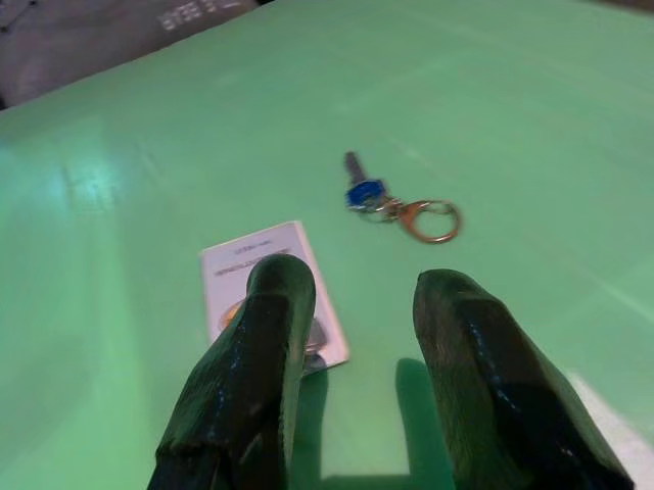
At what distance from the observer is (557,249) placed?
0.574 feet

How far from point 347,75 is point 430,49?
0.065 metres

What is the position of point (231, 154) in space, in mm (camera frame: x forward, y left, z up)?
(272, 67, 60)

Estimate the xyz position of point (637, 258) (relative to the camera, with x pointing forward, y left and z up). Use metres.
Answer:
(0.165, -0.122, -0.005)

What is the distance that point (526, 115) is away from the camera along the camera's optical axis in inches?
9.30

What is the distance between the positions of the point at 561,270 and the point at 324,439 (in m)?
0.115

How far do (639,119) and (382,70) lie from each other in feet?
0.537

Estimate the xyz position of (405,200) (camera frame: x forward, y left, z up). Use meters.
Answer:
(0.211, -0.037, 0.023)

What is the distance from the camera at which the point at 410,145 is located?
0.239 metres

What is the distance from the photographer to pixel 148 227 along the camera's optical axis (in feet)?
0.790

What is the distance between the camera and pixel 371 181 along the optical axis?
208mm

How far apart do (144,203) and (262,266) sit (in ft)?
0.628

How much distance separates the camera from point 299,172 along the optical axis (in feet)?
0.798

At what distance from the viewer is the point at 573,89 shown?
0.243 meters

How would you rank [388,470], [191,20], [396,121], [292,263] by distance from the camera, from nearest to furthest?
[292,263] → [388,470] → [396,121] → [191,20]

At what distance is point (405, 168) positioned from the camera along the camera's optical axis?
0.743 ft

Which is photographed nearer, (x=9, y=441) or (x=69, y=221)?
(x=9, y=441)

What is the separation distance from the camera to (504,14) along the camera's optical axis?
319 millimetres

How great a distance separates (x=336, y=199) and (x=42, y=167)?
24.7 cm

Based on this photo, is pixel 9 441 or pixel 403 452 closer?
pixel 403 452

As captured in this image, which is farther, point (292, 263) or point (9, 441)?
point (9, 441)

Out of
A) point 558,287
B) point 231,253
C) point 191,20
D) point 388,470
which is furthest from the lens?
point 191,20

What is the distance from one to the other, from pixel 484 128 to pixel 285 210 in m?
0.123
